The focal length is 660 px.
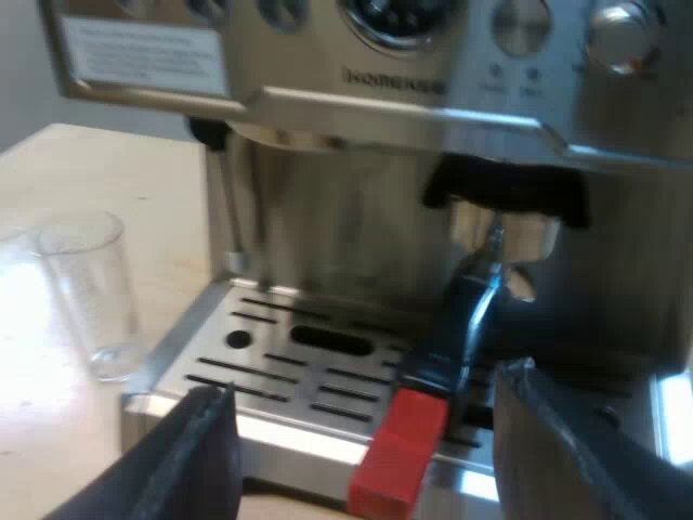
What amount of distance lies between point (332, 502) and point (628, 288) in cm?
21.4

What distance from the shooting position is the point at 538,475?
0.318 ft

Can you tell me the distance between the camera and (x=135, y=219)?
25.68 inches

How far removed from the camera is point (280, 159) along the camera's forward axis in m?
0.414

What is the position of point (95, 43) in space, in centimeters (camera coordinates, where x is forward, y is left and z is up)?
(27.5, 10.7, 9.4)

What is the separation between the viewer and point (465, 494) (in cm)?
33.8

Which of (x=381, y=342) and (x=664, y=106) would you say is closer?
(x=664, y=106)

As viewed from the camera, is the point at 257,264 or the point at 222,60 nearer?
the point at 222,60

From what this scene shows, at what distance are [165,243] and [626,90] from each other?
0.475 metres

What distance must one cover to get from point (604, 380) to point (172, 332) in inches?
10.70

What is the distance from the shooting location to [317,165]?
0.409 metres

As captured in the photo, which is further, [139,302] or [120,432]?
[139,302]

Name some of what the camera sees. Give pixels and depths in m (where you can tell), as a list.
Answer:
- clear measuring glass (92, 293)
- dark-handled metal holder (460, 314): 0.281 m
- stainless espresso machine (357, 228): 0.422 m

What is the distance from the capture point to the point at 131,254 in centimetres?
60.3

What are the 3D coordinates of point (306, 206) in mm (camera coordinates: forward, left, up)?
(426, 32, 42)

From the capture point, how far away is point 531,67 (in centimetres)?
23.4

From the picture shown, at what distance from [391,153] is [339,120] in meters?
0.131

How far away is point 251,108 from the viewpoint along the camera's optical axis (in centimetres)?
27.1
